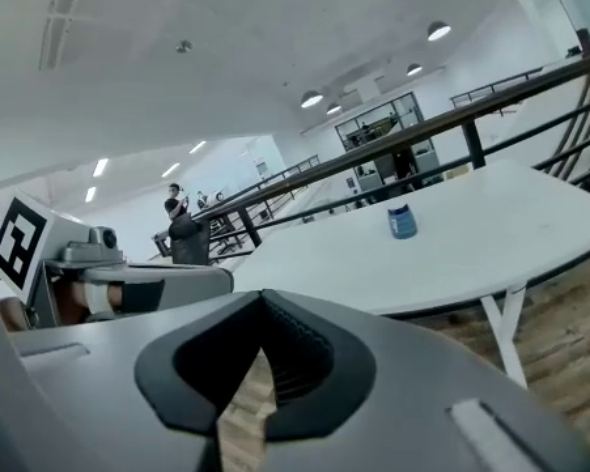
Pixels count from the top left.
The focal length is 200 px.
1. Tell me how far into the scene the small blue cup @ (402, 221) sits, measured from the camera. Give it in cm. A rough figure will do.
Maybe 57 cm.
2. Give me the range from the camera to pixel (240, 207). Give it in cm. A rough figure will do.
That's 137 cm.
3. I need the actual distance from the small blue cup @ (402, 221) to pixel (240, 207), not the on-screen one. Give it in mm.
approx 1083 mm
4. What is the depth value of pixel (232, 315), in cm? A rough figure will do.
Close to 9 cm.
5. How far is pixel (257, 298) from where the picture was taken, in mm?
Maybe 104 mm.
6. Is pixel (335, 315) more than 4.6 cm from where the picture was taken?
yes
